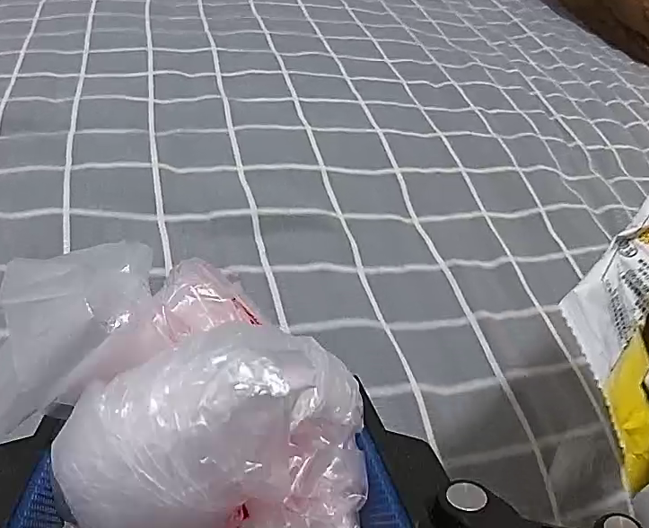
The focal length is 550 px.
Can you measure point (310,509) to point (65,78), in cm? 34.9 cm.
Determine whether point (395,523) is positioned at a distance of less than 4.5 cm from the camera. No.
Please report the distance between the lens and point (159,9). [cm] 44.0 cm.
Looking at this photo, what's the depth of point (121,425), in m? 0.077 m.
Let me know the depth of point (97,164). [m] 0.284 m.
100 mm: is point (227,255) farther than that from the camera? Yes.
